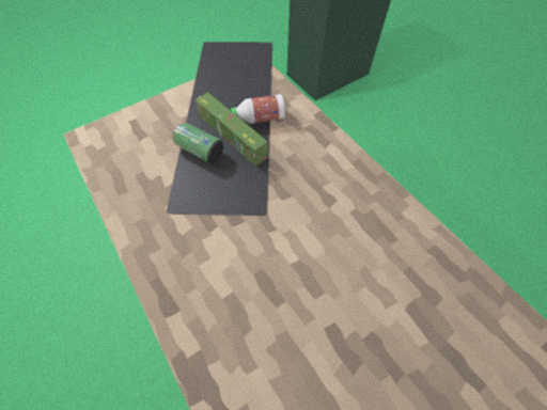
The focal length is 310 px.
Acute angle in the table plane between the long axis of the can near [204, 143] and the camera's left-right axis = 32 degrees
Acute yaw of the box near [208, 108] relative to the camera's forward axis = 43 degrees
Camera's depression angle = 60 degrees
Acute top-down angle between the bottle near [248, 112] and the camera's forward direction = 78 degrees
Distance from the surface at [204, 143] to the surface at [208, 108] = 12.4 cm
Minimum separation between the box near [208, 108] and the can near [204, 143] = 2.9 cm
